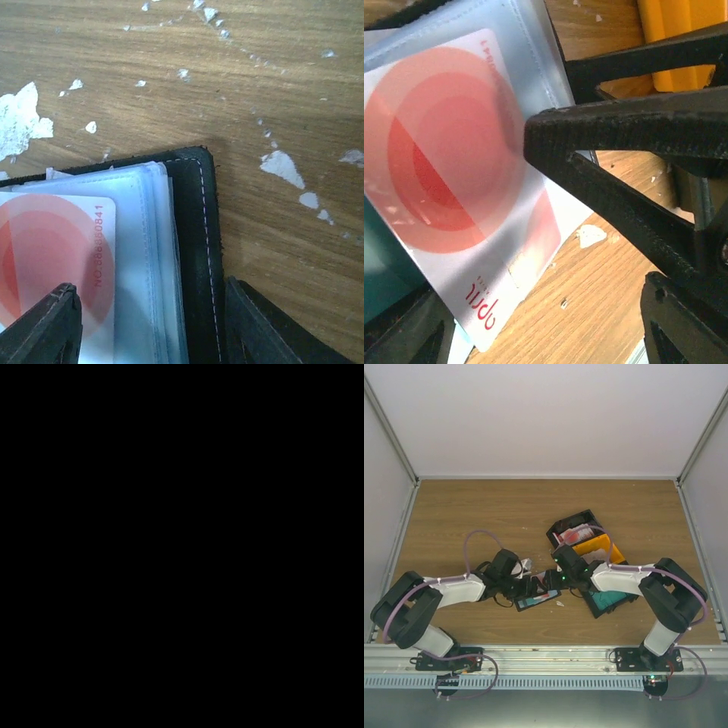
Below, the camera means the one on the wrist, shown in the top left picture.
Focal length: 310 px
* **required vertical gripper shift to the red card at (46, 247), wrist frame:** 0.8 cm up
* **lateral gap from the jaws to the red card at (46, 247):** 3.6 cm to the left
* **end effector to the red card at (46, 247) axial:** 1.6 cm
